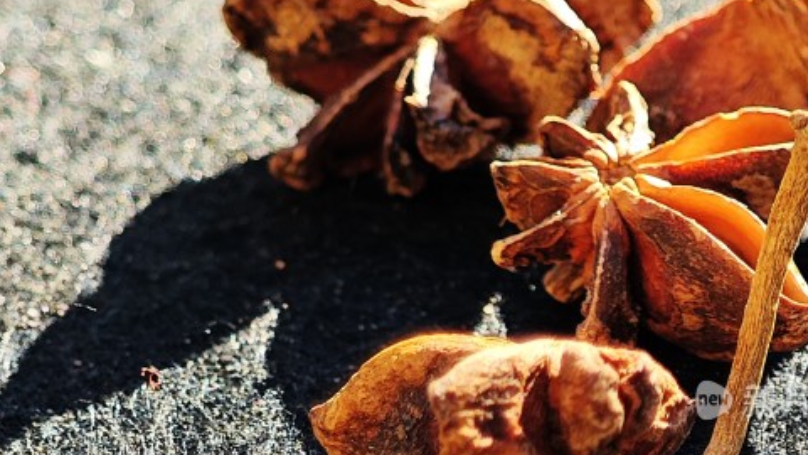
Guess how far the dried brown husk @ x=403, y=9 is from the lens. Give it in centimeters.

15.5 cm

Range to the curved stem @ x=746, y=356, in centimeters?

13.4 cm

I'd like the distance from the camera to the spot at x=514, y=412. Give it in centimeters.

12.1 cm

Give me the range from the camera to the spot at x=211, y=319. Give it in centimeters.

15.0 cm

